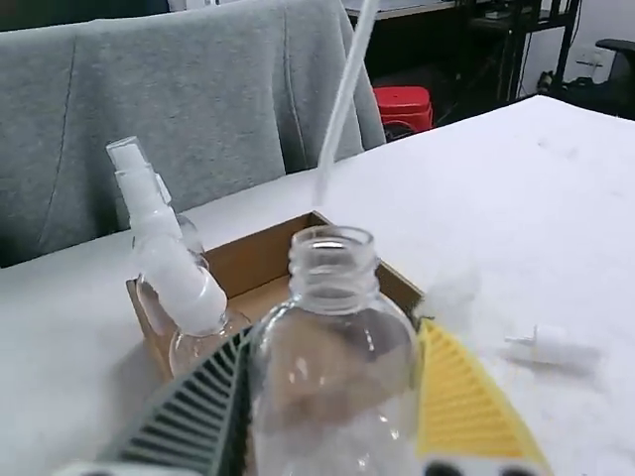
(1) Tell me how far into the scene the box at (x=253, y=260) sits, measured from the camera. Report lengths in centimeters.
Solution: 35.6
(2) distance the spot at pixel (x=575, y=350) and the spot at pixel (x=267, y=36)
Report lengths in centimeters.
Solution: 39.6
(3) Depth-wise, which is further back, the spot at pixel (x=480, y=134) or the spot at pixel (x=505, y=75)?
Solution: spot at pixel (x=505, y=75)
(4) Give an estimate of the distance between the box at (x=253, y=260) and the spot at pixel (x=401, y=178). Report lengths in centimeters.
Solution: 24.2
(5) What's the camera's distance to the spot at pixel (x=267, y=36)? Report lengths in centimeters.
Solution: 46.3
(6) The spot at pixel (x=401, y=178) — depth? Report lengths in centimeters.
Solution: 52.5
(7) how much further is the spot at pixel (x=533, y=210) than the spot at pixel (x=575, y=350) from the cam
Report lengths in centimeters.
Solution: 14.7
